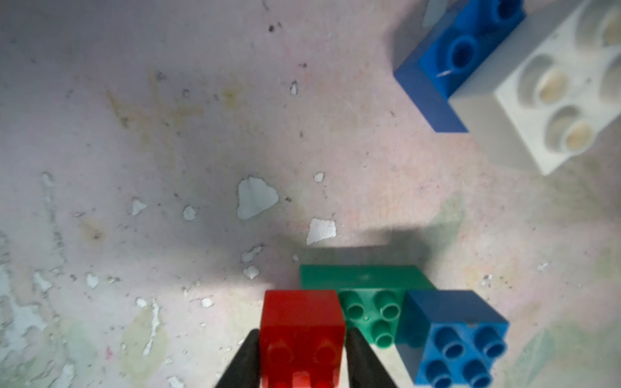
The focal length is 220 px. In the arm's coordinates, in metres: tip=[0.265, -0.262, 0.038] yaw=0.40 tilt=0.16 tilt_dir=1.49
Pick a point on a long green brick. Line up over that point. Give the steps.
Long green brick: at (366, 295)
Where the gripper would land: (303, 331)
Offset right in the image ≈ 0.029 m
Offset up in the image ≈ 0.012 m
Image right, in the arm's axes = (cos(yaw), sin(yaw)) = (cos(0.40), sin(0.40)) = (0.921, 0.389)
Image up, in the arm's axes = (-sin(yaw), cos(yaw)) = (-0.389, 0.921)
Move = offset right × image right + offset up × image up = 0.029 × (0.921, 0.389) + 0.012 × (-0.389, 0.921) = (0.022, 0.022) m
Target = tip + move = (0.265, -0.262) + (0.022, 0.022) = (0.287, -0.240) m
Distance to move = √(0.022² + 0.022²) = 0.031 m
Lined up to begin with (within 0.02 m)? 0.031 ≥ 0.02, so no
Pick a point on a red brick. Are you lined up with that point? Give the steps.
Red brick: at (301, 322)
Where the gripper would land: (303, 331)
Offset right in the image ≈ -0.002 m
Offset up in the image ≈ 0.016 m
Image right, in the arm's axes = (cos(yaw), sin(yaw)) = (cos(0.40), sin(0.40)) = (0.921, 0.389)
Image up, in the arm's axes = (-sin(yaw), cos(yaw)) = (-0.389, 0.921)
Move = offset right × image right + offset up × image up = -0.002 × (0.921, 0.389) + 0.016 × (-0.389, 0.921) = (-0.008, 0.014) m
Target = tip + move = (0.265, -0.262) + (-0.008, 0.014) = (0.257, -0.248) m
Distance to move = √((-0.008)² + 0.014²) = 0.016 m
Lined up (within 0.02 m)? 0.016 < 0.02, so yes
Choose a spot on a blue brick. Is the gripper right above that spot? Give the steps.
Blue brick: at (451, 335)
Where the gripper would land: (303, 331)
Offset right in the image ≈ 0.053 m
Offset up in the image ≈ 0.010 m
Image right, in the arm's axes = (cos(yaw), sin(yaw)) = (cos(0.40), sin(0.40)) = (0.921, 0.389)
Image up, in the arm's axes = (-sin(yaw), cos(yaw)) = (-0.389, 0.921)
Move = offset right × image right + offset up × image up = 0.053 × (0.921, 0.389) + 0.010 × (-0.389, 0.921) = (0.045, 0.030) m
Target = tip + move = (0.265, -0.262) + (0.045, 0.030) = (0.310, -0.232) m
Distance to move = √(0.045² + 0.030²) = 0.054 m
Lined up (within 0.02 m)? 0.054 ≥ 0.02, so no
